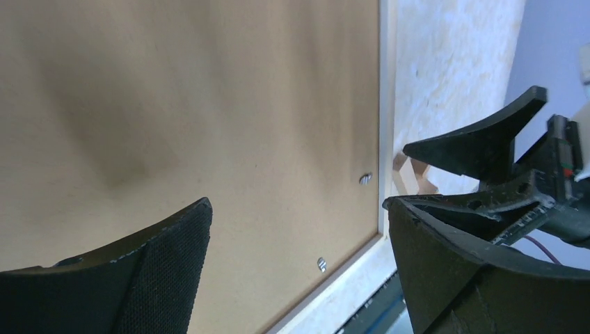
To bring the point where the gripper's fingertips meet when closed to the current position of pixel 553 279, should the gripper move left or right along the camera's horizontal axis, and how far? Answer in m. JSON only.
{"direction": "right", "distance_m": 0.044}

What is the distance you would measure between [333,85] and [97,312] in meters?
0.222

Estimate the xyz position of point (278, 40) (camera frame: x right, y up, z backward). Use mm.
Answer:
(-14, 84, -200)

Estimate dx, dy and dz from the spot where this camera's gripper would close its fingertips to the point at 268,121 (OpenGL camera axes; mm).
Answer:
(-23, 52, -64)

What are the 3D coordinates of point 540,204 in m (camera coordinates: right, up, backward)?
(0.145, -0.023, -0.179)

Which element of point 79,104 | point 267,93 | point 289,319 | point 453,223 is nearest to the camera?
point 79,104

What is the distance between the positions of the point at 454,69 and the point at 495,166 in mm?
203

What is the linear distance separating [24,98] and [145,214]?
7.6 centimetres

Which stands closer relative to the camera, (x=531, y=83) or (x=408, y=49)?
(x=408, y=49)

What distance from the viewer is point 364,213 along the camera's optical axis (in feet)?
1.119

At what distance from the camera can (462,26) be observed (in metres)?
0.393

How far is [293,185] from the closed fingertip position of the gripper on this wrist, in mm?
98

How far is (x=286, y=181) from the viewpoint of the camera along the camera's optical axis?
24.1cm

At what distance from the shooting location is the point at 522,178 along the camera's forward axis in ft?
0.626

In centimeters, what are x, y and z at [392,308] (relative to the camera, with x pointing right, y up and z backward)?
(15.7, -23.9, -50.4)

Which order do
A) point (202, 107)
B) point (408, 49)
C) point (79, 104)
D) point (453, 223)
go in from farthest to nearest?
point (408, 49) > point (453, 223) > point (202, 107) > point (79, 104)

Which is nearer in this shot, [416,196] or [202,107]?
[202,107]

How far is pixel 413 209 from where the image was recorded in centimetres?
12.5

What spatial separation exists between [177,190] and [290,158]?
0.297ft

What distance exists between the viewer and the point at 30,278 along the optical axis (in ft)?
0.160

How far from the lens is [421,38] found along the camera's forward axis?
333 mm

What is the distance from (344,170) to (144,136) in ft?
0.597

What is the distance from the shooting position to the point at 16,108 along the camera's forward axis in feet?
0.399

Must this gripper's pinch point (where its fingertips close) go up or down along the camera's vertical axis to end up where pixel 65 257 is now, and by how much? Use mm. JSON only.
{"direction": "down", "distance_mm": 25}

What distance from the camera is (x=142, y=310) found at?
0.274ft

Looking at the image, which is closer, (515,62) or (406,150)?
(406,150)

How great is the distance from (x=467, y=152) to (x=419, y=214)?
0.195 metres
